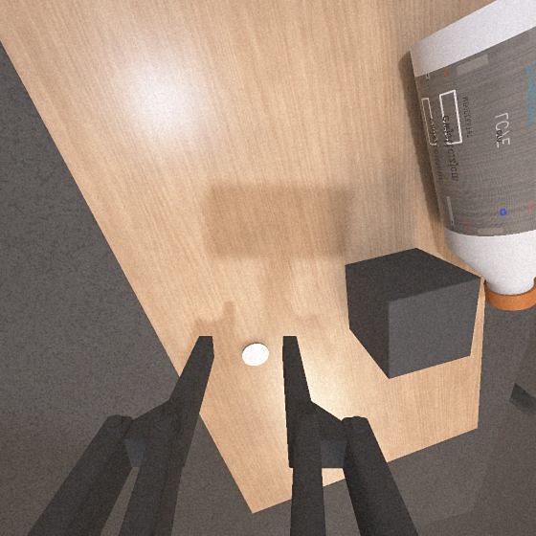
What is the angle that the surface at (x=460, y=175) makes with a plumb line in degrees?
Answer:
16°
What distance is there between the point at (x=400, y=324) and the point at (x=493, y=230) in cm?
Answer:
7 centimeters
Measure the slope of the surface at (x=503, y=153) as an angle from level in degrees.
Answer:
39°
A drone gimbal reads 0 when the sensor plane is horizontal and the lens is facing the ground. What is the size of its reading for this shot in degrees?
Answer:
24°
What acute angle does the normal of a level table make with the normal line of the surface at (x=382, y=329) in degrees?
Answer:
90°
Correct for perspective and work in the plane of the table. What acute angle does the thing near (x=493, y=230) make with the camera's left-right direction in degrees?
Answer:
65°
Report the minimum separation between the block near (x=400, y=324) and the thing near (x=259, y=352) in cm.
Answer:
7 centimeters
